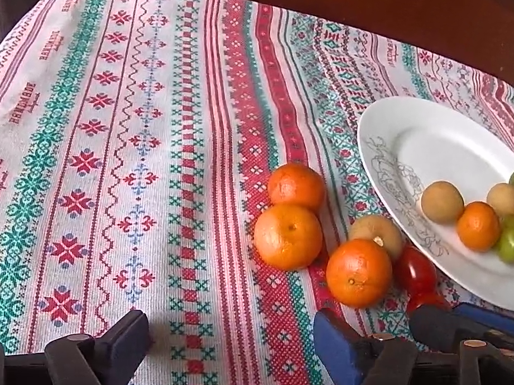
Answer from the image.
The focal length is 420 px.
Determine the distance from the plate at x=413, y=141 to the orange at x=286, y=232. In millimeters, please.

I get 171 mm.

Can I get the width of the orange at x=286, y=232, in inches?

Roughly 1.3 in.

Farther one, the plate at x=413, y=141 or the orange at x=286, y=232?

It's the plate.

